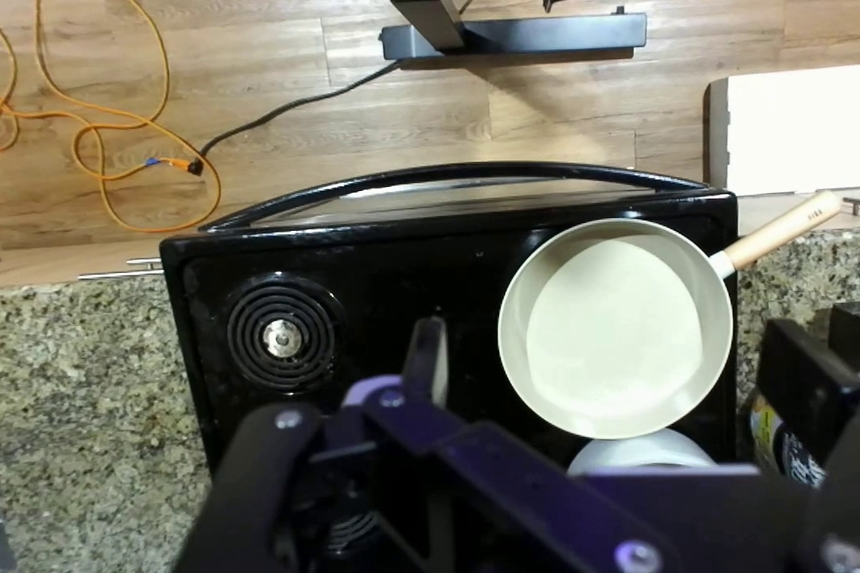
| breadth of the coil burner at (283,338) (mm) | 143 |
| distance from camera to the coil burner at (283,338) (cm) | 78.5 |
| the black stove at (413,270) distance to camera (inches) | 30.2 |
